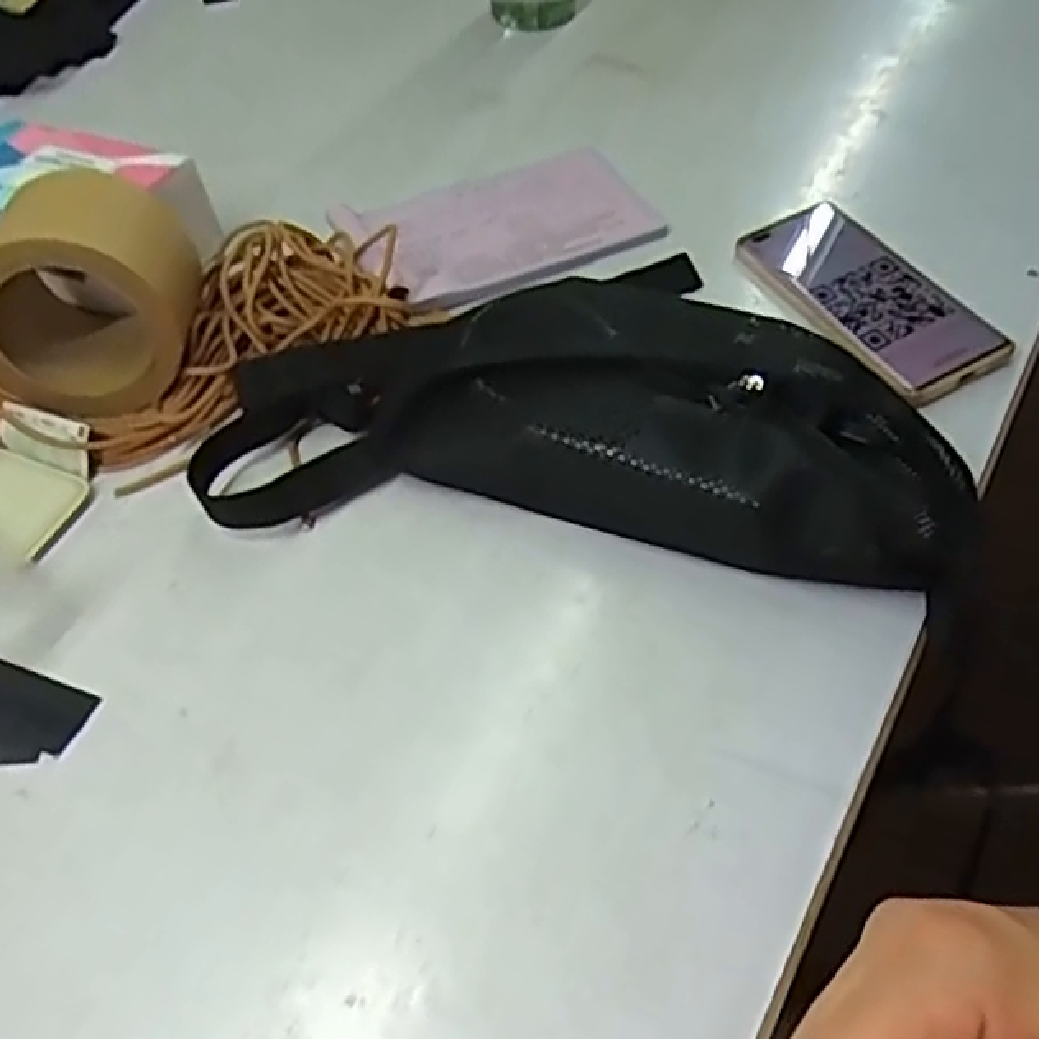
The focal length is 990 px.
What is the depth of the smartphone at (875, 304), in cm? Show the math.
Edges: (764, 224), (970, 381)
Actual span across the view ≈ 15.3 cm
Apparent span = √((970 − 764)² + (381 − 224)²) = 259 px
Depth = focal length × actual span / apparent span = 990 × 15.3 / 259 = 58.5 cm
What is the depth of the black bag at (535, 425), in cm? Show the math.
Edges: (195, 449), (974, 519)
Actual span across the view ≈ 39.4 cm
Apparent span = √((974 − 195)² + (519 − 449)²) = 782 px
Depth = focal length × actual span / apparent span = 990 × 39.4 / 782 = 49.9 cm
